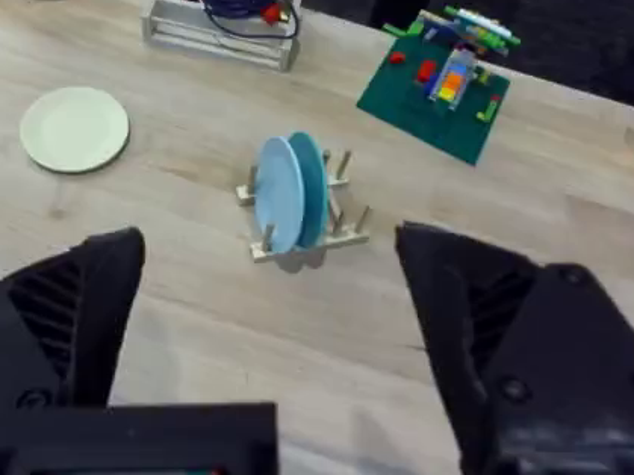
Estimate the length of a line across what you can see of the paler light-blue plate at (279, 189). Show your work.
Actual size ≈ 11.0 cm
Edges: (279, 138), (279, 253)
Size in the image = 253 - 138 = 115 px
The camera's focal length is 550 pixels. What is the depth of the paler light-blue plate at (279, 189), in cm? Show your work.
Depth = focal length · actual size / size in the image = 550 · 11.0 / 115 = 52.6 cm
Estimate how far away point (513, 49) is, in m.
2.002
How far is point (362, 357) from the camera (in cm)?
53.3
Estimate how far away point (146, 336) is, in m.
0.516
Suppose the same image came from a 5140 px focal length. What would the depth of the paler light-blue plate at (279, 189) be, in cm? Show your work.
Depth = focal length · actual size / size in the image = 5140 · 11.0 / 115 = 491.7 cm
